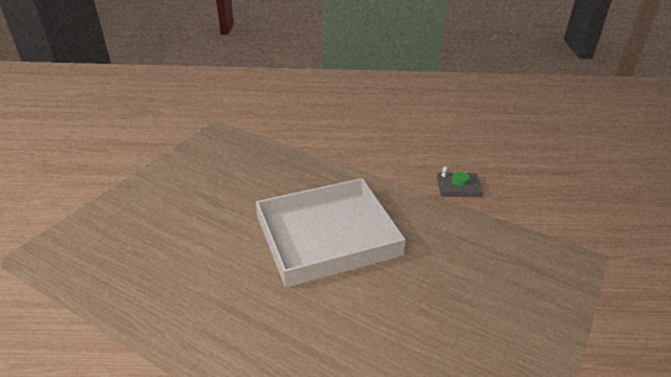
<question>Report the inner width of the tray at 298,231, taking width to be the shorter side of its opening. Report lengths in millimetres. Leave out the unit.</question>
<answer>141</answer>
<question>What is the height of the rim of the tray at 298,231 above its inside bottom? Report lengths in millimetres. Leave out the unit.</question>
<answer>27</answer>
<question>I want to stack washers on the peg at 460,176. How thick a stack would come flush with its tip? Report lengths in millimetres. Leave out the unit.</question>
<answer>10</answer>
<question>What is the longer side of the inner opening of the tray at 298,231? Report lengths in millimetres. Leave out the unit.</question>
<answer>162</answer>
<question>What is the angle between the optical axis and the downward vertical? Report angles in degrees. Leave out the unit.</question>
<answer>52</answer>
